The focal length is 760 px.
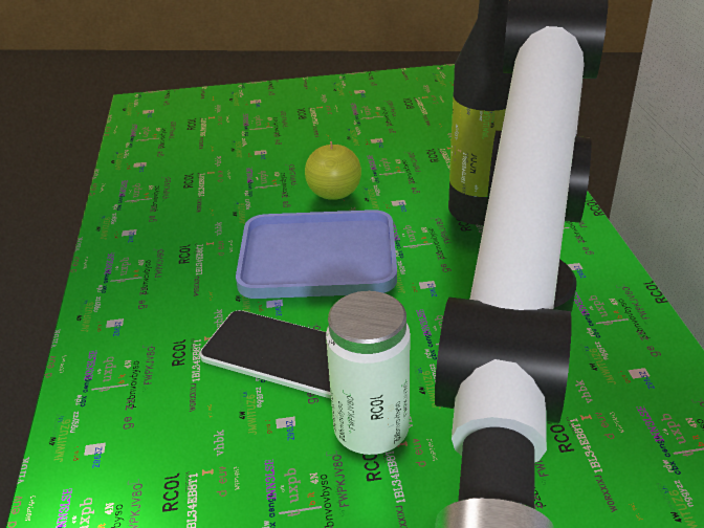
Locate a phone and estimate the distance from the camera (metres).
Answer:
[271, 351], 0.745 metres

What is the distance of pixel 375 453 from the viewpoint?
643 mm

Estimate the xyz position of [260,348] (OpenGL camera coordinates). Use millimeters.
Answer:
(-90, -83, -749)

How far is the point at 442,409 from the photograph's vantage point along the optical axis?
2.256 ft

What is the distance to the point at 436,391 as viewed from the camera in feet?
1.70

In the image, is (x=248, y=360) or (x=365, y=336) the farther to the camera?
(x=248, y=360)

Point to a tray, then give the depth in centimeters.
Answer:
[316, 255], 87.5 centimeters

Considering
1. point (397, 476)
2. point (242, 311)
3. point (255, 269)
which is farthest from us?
point (255, 269)

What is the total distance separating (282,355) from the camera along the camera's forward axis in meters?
0.74

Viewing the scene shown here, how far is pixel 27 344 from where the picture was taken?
2078 mm

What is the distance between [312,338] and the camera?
0.76m

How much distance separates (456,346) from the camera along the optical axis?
509 millimetres

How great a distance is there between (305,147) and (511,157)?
20.63 inches

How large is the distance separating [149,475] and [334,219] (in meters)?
0.39

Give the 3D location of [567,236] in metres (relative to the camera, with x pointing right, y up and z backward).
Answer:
(0.252, 0.033, -0.889)

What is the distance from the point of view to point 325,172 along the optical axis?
92.8cm

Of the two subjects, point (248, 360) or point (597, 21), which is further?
point (248, 360)

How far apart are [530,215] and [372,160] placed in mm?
502

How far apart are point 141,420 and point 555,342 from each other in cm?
38.7

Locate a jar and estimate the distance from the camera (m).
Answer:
[369,371], 0.583 m
